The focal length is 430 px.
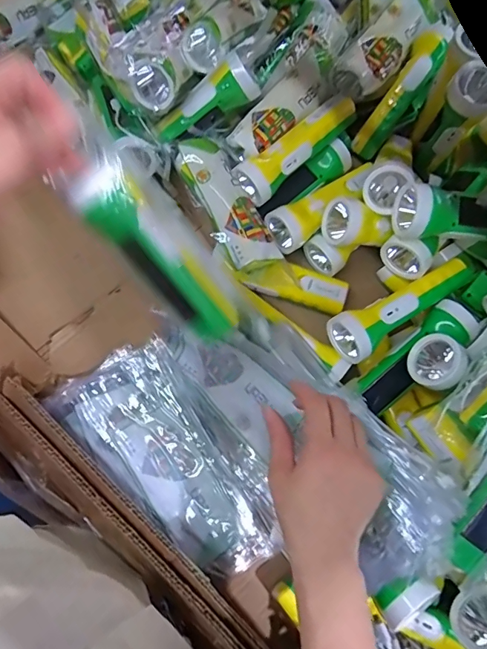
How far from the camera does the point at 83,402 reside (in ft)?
1.628

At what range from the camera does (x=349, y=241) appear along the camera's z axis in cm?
47.3

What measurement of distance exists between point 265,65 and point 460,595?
631 millimetres

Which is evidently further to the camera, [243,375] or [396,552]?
[243,375]

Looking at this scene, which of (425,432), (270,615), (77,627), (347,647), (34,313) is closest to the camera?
(77,627)

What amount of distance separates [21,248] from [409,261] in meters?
0.459

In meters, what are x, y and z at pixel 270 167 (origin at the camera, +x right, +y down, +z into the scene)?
(0.031, -0.179, 0.495)

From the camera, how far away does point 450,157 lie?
0.534 metres

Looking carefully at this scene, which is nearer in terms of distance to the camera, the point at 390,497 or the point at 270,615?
the point at 390,497

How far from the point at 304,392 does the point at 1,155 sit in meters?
0.261

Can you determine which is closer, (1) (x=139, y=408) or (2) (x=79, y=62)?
(1) (x=139, y=408)

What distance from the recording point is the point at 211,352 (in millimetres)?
492

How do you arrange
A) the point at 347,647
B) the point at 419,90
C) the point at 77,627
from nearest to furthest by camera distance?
the point at 77,627, the point at 347,647, the point at 419,90

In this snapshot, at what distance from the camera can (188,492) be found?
47.6 cm

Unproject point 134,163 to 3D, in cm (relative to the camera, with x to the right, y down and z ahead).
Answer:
(-12.7, -18.7, 50.6)

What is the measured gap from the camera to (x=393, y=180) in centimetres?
47.5

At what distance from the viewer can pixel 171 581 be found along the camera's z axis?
36.2cm

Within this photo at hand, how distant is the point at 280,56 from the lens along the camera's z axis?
22.58 inches

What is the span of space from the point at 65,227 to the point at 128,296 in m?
0.117

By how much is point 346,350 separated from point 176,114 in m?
0.341

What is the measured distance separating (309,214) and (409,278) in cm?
13.4

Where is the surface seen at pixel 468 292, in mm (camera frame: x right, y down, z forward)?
(248, -35, 479)

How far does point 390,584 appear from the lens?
366 mm
